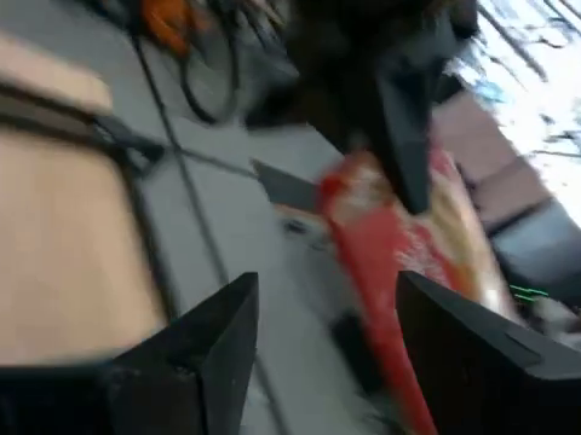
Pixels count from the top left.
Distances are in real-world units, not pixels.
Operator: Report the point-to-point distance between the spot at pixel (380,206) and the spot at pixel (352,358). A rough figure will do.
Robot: 2.46 meters
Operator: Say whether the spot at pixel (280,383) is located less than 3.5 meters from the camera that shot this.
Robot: yes
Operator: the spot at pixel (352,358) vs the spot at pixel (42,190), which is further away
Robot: the spot at pixel (352,358)
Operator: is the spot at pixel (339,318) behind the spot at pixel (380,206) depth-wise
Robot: yes
